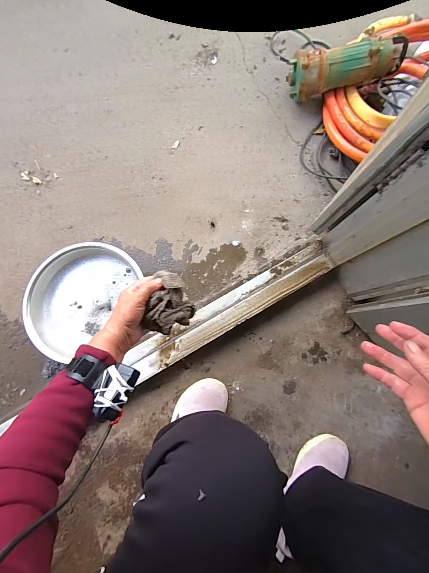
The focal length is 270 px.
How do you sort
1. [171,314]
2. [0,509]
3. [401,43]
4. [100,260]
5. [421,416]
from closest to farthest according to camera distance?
[0,509]
[421,416]
[171,314]
[100,260]
[401,43]

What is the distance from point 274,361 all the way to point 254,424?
0.153 m

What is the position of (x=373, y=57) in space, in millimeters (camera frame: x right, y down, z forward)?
(492, -707, 826)

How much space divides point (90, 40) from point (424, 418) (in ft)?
4.782

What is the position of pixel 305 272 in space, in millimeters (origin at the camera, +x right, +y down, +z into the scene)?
(223, -35, 652)

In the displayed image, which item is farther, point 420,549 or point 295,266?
point 295,266

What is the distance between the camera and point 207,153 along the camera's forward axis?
88.6 cm

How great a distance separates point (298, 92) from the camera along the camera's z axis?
88.4 centimetres

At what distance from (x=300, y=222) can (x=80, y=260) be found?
2.182 feet

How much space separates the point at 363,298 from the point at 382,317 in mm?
182

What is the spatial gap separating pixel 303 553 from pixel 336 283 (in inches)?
21.80

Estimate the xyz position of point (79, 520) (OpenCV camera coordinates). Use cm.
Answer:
(-30.3, 52.5, 59.8)

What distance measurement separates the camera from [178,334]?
2.061 ft

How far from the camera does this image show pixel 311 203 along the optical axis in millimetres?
866

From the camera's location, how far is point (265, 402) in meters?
0.642

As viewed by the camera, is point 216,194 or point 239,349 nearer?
point 239,349

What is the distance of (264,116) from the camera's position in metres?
0.939

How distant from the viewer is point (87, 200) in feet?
2.725

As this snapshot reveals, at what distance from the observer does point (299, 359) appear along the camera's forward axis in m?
0.661

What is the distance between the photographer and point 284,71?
98.2cm

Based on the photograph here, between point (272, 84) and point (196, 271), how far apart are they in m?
0.762

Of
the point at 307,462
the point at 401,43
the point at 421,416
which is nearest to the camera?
the point at 421,416

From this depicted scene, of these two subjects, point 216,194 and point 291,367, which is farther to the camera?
point 216,194
